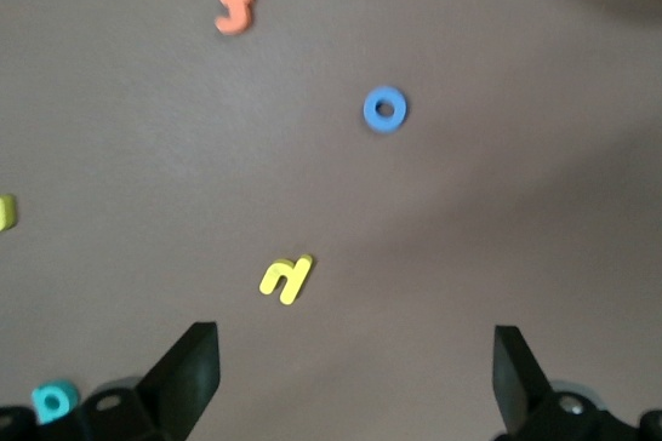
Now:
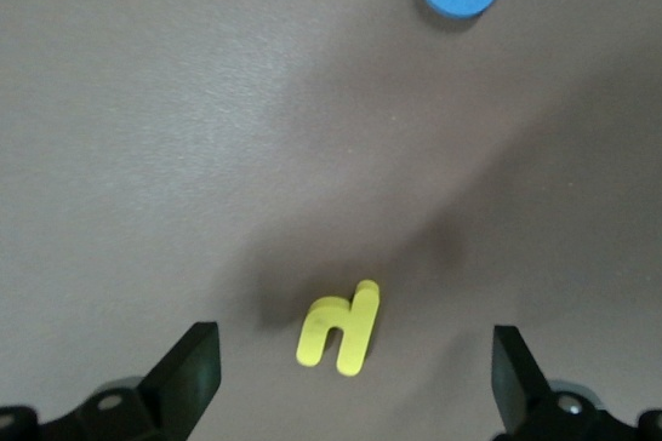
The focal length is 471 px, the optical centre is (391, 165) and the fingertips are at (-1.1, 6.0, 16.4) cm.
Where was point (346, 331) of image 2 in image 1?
[289, 279]
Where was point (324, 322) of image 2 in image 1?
[278, 272]
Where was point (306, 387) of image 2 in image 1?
[261, 307]
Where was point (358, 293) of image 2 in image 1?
[299, 260]
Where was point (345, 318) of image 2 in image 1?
[289, 272]
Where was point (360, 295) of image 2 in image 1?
[301, 261]
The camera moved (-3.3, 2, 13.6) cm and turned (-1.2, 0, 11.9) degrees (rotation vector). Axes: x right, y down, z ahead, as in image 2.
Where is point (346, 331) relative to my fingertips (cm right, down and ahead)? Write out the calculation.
In image 1: (289, 279)
Lens distortion: small
Without the rotation = (289, 279) rotated by (1.2, 0, -11.9) degrees = (314, 287)
Shift in y = 287 - 331 = -44 px
Pixels from centre = 287 - 165 = 122 px
Depth = (focal length × move down - pixels from centre × move ahead) / shift = (471 × 2 - 122 × 13.6) / (-44) = (942 - 1659.2) / (-44) = -717.2 / (-44) = 16.3 cm
Right of the camera = (x - centre x) × depth / focal length = (346 - 391) × 16.3 / 471 = -1.6 cm
Down from the camera = (y - centre y) × depth / focal length = (331 - 165) × 16.3 / 471 = 5.7 cm
Offset = (right, down, depth) - fingertips = (-1.6, 5.7, 16.3) - (-1.1, 6.0, 16.4) = (-0.5, -0.3, -0.1) cm
Between the fingers? yes
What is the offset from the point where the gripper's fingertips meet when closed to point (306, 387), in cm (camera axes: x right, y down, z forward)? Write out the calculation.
In image 1: (261, 307)
Lens distortion: small
Without the rotation = (261, 307) rotated by (1.2, 0, -11.9) degrees = (293, 320)
Shift in y = 320 - 387 = -67 px
Pixels from centre = 320 - 165 = 155 px
Depth = (focal length × move down - pixels from centre × move ahead) / shift = (471 × 2 - 155 × 13.6) / (-67) = (942 - 2108) / (-67) = -1166 / (-67) = 17.4 cm
Right of the camera = (x - centre x) × depth / focal length = (306 - 391) × 17.4 / 471 = -3.1 cm
Down from the camera = (y - centre y) × depth / focal length = (387 - 165) × 17.4 / 471 = 8.2 cm
Offset = (right, down, depth) - fingertips = (-3.1, 8.2, 17.4) - (-1.1, 6.0, 16.4) = (-2.0, 2.2, 1.0) cm
Between the fingers? no
